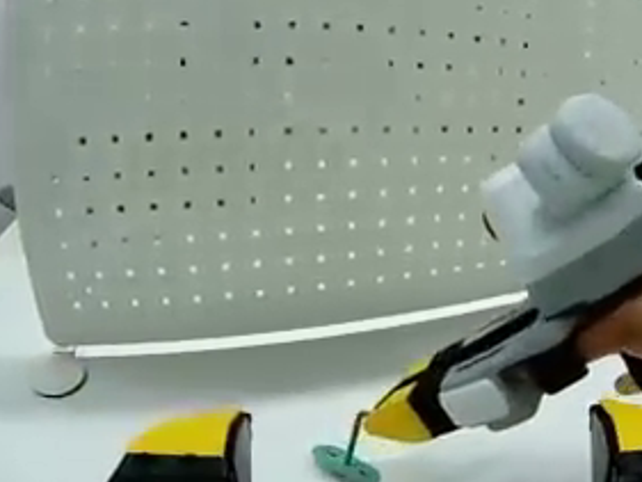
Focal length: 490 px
Determine the distance from the white pegboard mounting plate @ (355, 131) to the small green hook @ (346, 462).
0.237 metres.
Quick one: depth of the white pegboard mounting plate @ (355, 131)?
0.363 metres.
Give an estimate of the distance between the spot at (161, 380) and the spot at (599, 252).
0.321 metres.
Is distance camera to the small green hook @ (346, 462) smaller than 0.46 metres? True or false?
True.
distance from camera to the spot at (231, 202)?
0.359 metres.
What distance separates the spot at (62, 430) from the spot at (209, 195)?
0.208 metres.
Would the spot at (62, 430) be farther from the viewpoint than the spot at (599, 252)? True or false?
True.
What's the spatial distance between the spot at (350, 266) and the spot at (560, 158)?
0.258 metres.
